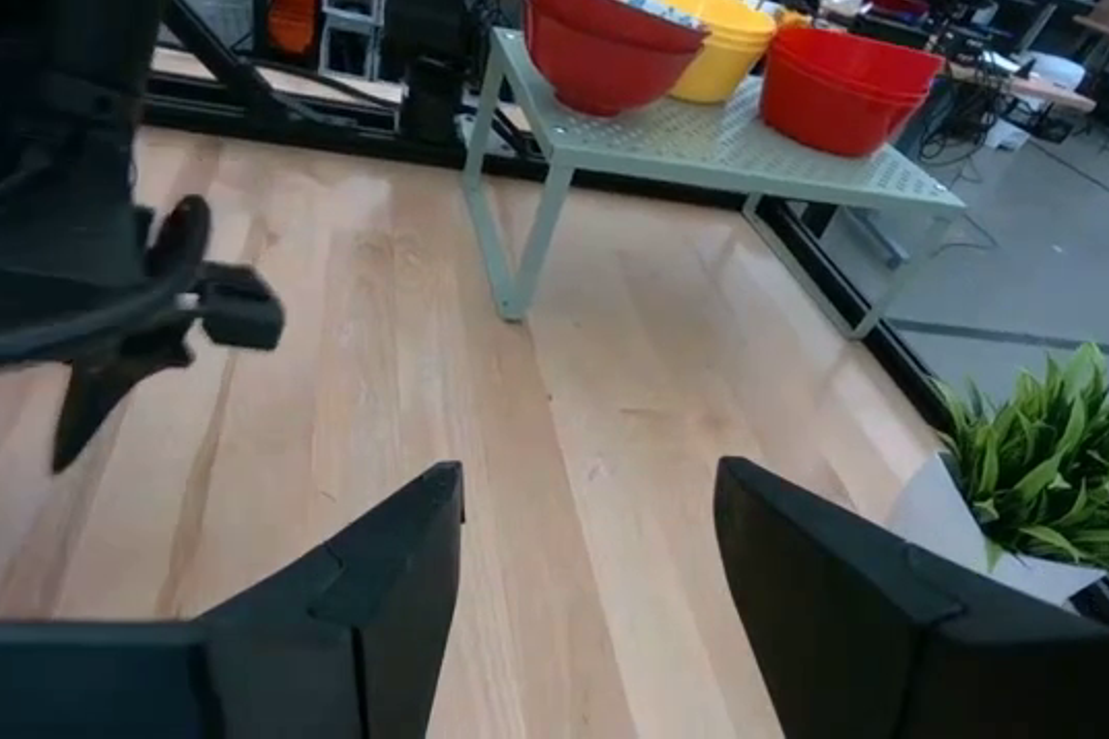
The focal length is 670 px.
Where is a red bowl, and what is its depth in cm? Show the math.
Location: (610, 75)
Edges: (530, 48), (669, 90)
Apparent size = sqrt((669 - 530)^2 + (90 - 48)^2) = 145 px
True size: about 9.1 cm
Depth = focal length * true size / apparent size = 670 * 9.1 / 145 = 42.0 cm
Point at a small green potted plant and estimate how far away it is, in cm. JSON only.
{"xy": [1041, 502], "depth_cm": 29.4}
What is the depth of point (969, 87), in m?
2.594
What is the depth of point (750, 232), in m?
0.683
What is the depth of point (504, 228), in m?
0.567
